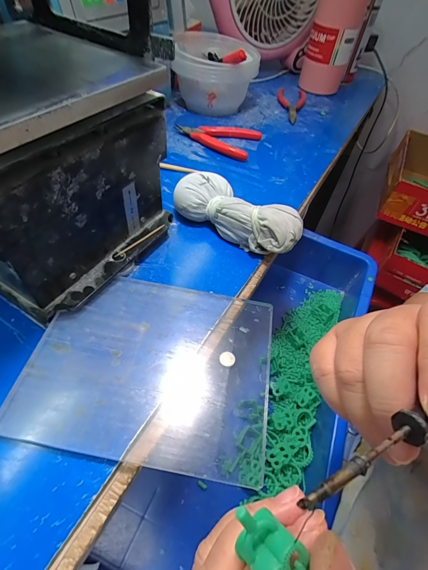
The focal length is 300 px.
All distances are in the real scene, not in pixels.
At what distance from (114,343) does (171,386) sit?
5.5 cm

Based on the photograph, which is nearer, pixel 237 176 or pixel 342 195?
pixel 237 176

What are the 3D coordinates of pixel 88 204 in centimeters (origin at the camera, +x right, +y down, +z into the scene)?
(-9.0, -5.8, 21.5)

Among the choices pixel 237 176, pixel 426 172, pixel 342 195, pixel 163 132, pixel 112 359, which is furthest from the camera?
pixel 342 195

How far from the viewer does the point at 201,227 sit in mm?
320

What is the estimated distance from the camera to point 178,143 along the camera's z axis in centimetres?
42.7

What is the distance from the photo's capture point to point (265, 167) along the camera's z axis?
40.3cm

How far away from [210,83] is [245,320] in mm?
371

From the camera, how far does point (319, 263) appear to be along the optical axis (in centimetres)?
44.1

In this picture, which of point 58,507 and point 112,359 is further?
point 112,359

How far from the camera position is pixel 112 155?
21.1 centimetres

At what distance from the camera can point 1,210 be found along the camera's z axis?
16.2cm

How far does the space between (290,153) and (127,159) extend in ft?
0.936

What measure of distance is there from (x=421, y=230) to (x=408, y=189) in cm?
9.9

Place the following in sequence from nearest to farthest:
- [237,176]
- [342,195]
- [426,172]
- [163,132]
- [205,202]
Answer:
[163,132], [205,202], [237,176], [426,172], [342,195]

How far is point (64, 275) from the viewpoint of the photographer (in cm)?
23.3

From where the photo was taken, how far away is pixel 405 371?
0.383 feet

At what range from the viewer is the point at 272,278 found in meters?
0.455

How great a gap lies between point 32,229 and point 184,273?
0.129 metres

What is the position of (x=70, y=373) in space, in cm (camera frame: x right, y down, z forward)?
(-10.1, 6.2, 21.1)

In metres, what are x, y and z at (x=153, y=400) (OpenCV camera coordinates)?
(-0.041, 0.079, 0.205)

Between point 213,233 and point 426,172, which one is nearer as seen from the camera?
point 213,233

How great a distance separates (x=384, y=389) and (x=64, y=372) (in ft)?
0.645
